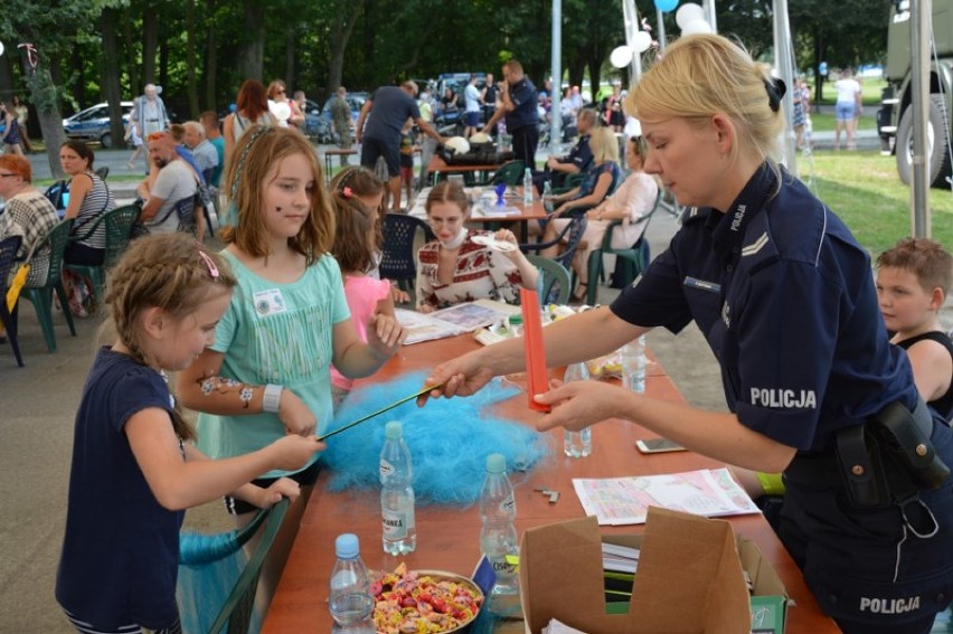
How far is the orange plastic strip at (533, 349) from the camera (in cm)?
178.0
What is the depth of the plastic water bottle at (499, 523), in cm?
207.0
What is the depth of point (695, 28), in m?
8.477
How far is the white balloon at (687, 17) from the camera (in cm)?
976.6
